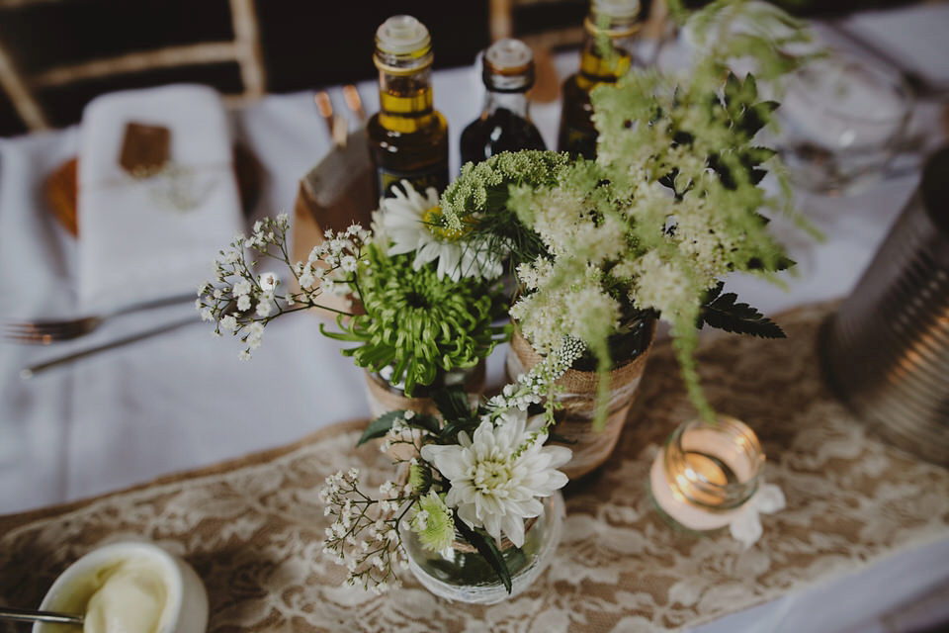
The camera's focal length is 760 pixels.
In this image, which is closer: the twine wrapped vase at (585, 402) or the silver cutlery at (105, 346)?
Between the twine wrapped vase at (585, 402) and the silver cutlery at (105, 346), the one closer to the camera is the twine wrapped vase.
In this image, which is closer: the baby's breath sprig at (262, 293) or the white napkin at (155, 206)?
Between the baby's breath sprig at (262, 293) and the white napkin at (155, 206), the one closer to the camera is the baby's breath sprig.
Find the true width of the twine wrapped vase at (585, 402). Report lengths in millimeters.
The twine wrapped vase at (585, 402) is approximately 70 mm in width.
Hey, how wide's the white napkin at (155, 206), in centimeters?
The breadth of the white napkin at (155, 206) is about 13.0 cm.
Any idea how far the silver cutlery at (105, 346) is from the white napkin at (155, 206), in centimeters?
The distance from the silver cutlery at (105, 346) to the white napkin at (155, 206) is 11.9 cm.
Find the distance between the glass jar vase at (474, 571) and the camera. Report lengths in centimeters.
The depth of the glass jar vase at (474, 571) is 39.0 cm.
